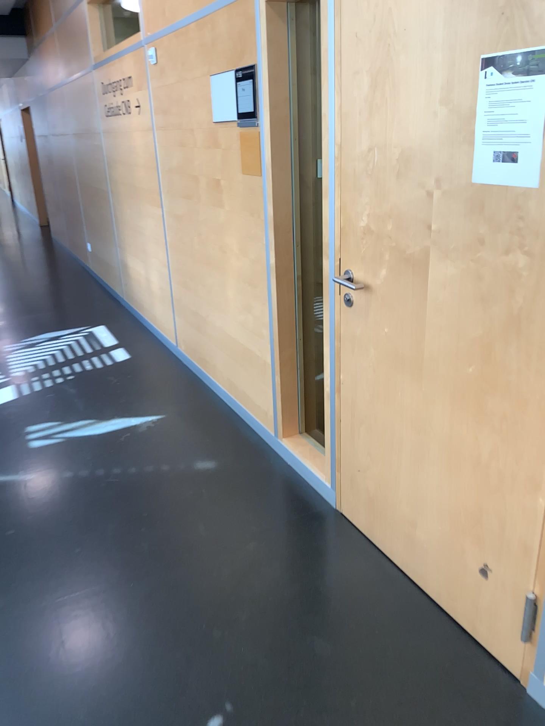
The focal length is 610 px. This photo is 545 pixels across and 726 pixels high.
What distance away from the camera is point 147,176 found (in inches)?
168

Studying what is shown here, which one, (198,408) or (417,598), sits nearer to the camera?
(417,598)

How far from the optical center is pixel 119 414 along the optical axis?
11.6 ft

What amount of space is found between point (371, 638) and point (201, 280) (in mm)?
2258

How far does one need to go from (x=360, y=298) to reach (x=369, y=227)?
26cm

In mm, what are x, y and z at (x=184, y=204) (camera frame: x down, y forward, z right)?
(-902, 3621, -518)

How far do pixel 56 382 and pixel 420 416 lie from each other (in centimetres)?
285

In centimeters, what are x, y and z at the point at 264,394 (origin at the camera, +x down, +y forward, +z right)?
(20, 313, -4)

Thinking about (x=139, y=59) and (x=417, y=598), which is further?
(x=139, y=59)

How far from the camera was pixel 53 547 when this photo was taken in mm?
2420

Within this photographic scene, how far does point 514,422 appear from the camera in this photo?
160 centimetres

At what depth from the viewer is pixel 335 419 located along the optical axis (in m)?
2.44

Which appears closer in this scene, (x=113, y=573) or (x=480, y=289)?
(x=480, y=289)

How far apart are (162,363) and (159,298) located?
1.76ft

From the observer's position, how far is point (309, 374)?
121 inches

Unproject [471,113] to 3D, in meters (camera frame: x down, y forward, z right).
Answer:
(-0.60, 1.51, 0.50)

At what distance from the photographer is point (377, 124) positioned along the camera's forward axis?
1863mm

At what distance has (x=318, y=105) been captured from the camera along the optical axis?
2.23m

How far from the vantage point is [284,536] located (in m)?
2.44

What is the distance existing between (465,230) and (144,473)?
1.95 m

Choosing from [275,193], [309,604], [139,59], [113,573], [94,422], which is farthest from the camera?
[139,59]

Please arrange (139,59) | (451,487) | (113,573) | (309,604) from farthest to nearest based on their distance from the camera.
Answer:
(139,59) > (113,573) > (309,604) > (451,487)

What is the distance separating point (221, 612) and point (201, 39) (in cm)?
261
